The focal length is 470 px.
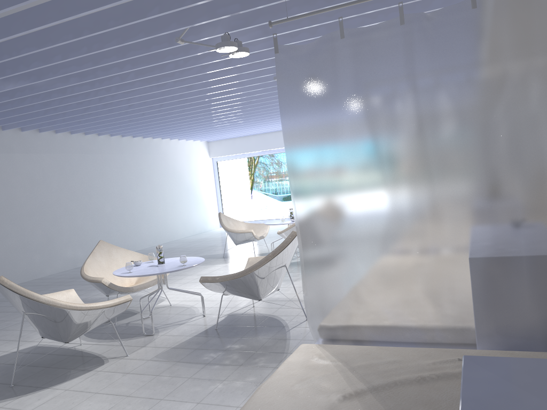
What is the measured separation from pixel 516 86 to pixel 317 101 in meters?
0.86

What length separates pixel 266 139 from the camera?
12629mm

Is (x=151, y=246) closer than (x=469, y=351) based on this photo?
No

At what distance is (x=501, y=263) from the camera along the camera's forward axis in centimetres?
204

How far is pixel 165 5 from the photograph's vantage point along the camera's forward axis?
3.33 m

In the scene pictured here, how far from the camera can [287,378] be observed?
190cm

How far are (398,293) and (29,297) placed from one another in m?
2.41

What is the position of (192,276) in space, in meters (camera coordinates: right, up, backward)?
(-1.12, -0.99, -6.50)

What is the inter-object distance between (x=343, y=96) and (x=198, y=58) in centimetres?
298

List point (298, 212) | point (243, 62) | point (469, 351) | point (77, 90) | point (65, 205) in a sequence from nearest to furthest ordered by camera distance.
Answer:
point (469, 351) → point (298, 212) → point (243, 62) → point (77, 90) → point (65, 205)

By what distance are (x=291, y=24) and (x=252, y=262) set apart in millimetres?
2199

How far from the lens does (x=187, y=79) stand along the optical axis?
5732 mm

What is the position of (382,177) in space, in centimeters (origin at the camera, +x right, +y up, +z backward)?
(51, 13, -221)

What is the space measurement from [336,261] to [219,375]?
1.23 m

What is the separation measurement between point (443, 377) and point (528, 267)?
65cm

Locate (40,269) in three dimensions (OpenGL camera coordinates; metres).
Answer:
(-3.92, -1.08, -7.97)

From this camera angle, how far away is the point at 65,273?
26.8 feet

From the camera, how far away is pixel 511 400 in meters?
0.87

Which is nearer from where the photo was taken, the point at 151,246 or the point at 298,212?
the point at 298,212

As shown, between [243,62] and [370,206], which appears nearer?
[370,206]

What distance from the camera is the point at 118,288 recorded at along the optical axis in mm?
4500

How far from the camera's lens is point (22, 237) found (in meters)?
7.72

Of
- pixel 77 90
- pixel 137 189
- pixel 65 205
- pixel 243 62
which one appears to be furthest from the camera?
pixel 137 189
